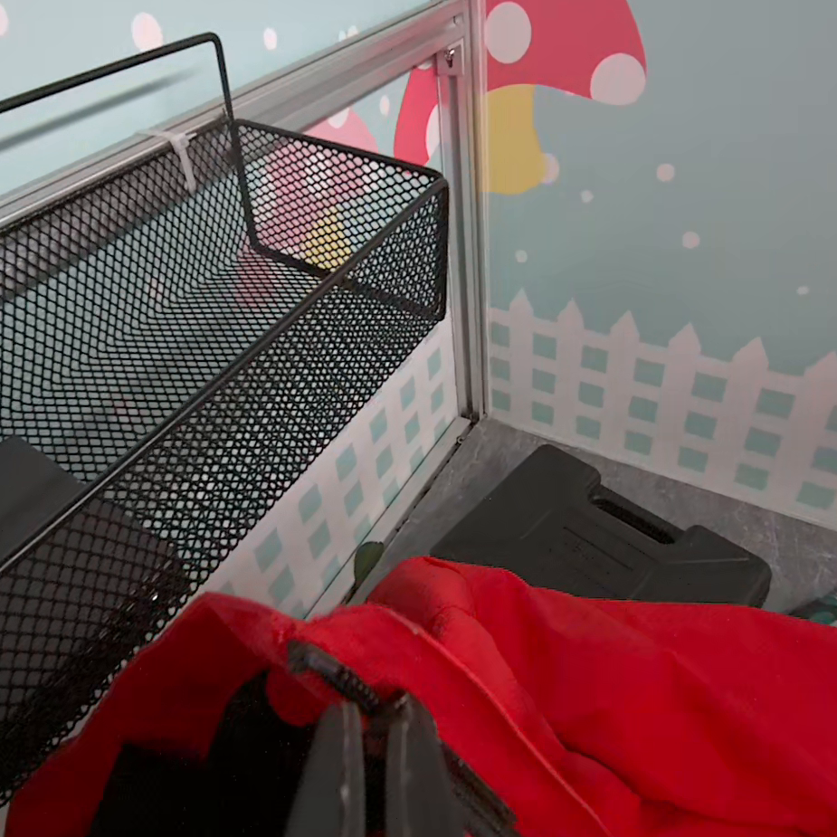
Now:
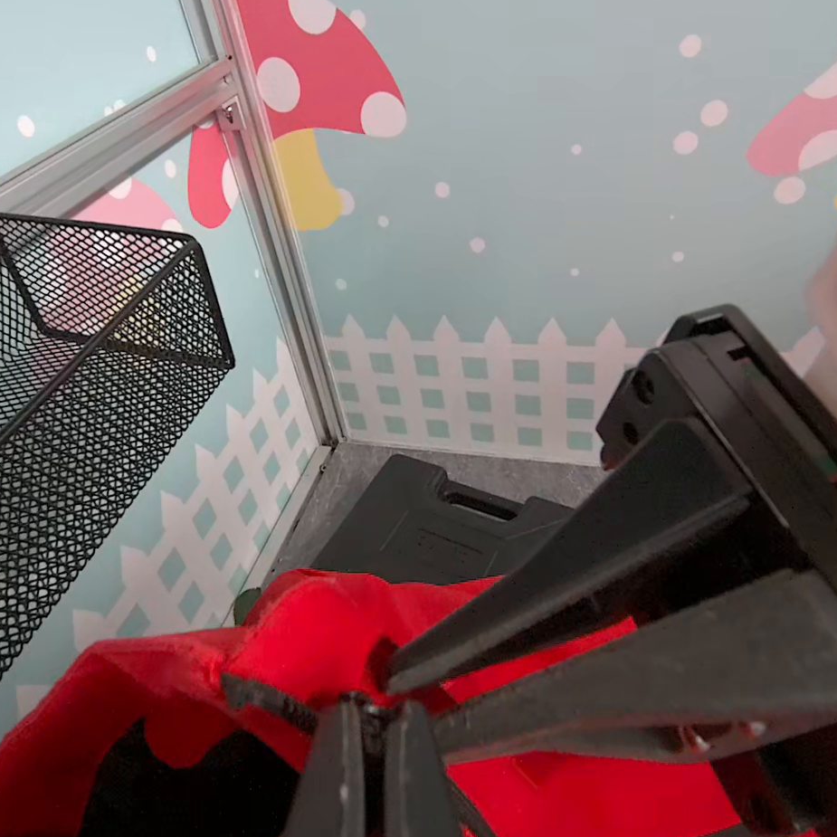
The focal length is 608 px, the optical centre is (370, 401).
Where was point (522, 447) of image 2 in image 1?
[680, 468]
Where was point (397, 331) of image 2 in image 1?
[571, 317]
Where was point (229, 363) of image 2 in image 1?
[438, 320]
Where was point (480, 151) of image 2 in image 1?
[724, 136]
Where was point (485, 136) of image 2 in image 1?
[735, 119]
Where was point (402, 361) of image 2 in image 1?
[567, 349]
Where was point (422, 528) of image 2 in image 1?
[567, 528]
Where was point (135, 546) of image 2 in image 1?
hidden
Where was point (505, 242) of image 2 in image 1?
[725, 243]
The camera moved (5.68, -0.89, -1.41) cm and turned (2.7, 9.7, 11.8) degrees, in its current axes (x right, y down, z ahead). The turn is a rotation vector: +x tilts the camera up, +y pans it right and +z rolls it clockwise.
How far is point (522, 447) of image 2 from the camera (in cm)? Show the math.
In image 1: (680, 468)
Lens distortion: small
Corrected for the turn = (680, 468) rotated by (-2.7, -9.7, -11.8) degrees = (570, 441)
Parallax in x = 570 - 522 = 48 px
Pixels from centre = 570 - 370 = 200 px
Depth = (focal length * move right - pixels from centre * move ahead) / parallax = (608 * 5.68 - 200 * (-1.41)) / 48 = (3453.44 - (-282)) / 48 = 3735.44 / 48 = 77.8 cm
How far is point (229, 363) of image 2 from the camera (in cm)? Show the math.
In image 1: (438, 320)
Lens distortion: small
Corrected for the turn = (438, 320) rotated by (-2.7, -9.7, -11.8) degrees = (320, 347)
Parallax in x = 320 - 229 = 91 px
Pixels from centre = 320 - 370 = -50 px
Depth = (focal length * move right - pixels from centre * move ahead) / parallax = (608 * 5.68 - (-50) * (-1.41)) / 91 = (3453.44 - 70.5) / 91 = 3382.94 / 91 = 37.2 cm
